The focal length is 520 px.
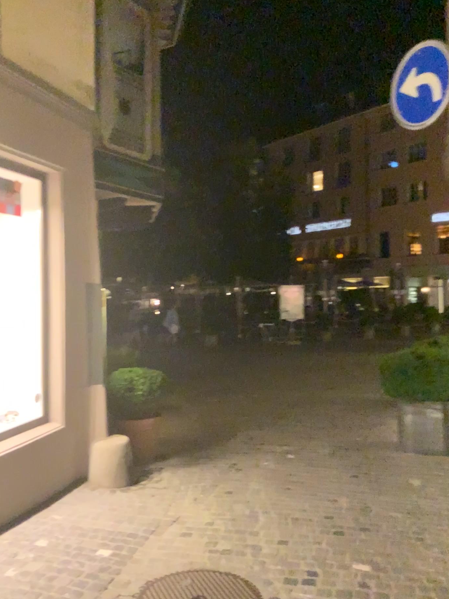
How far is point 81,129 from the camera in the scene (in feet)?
15.3

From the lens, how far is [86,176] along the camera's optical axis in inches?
188

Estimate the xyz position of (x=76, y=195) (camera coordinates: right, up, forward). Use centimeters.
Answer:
(-135, 95, 470)

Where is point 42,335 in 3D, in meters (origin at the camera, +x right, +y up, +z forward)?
(-1.66, -0.33, 4.70)

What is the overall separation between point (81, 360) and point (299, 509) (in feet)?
7.71

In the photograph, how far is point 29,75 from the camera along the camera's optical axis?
3.98 metres

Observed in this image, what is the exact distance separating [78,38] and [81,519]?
4.11 m

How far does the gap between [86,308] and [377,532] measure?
10.2 feet

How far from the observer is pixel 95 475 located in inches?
185

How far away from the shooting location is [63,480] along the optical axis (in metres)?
4.56

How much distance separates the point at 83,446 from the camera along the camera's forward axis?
4.89 m

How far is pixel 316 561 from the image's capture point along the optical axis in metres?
3.30

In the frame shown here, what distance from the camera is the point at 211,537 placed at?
3719 mm

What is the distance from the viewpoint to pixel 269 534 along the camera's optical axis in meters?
3.74

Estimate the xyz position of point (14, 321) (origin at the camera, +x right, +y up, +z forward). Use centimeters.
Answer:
(-192, -20, 473)

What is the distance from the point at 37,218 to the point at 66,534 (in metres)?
2.65

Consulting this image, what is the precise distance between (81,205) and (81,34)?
5.13 feet

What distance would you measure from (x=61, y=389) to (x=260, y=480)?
78.9 inches
